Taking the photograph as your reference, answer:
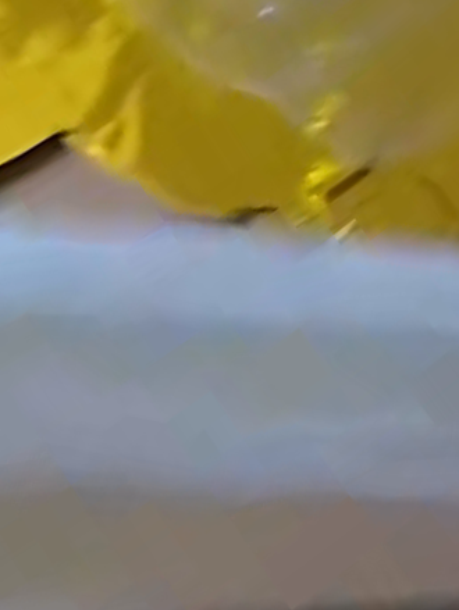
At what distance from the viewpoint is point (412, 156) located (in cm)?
40.8

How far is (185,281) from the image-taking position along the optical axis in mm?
96

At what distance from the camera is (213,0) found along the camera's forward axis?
17.00 inches

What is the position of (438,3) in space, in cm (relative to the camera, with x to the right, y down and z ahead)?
(8.7, -12.5, 42.9)

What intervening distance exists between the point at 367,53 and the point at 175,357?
13.77 inches

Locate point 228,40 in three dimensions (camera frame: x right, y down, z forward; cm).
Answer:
(0.0, -10.6, 42.2)

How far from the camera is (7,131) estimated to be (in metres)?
0.417

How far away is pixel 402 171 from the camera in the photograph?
0.406m

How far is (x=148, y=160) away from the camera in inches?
16.04

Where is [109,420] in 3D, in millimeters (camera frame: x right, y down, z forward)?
(-11, 10, 96)

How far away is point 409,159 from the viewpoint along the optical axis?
1.339 ft

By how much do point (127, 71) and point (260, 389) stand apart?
343mm

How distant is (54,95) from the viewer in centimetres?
42.2

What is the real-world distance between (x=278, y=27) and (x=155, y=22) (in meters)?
0.050

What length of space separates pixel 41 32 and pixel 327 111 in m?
0.122

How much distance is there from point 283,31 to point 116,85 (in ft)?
0.233

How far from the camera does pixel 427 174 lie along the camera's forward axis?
1.331 ft

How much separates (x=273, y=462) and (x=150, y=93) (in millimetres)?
336
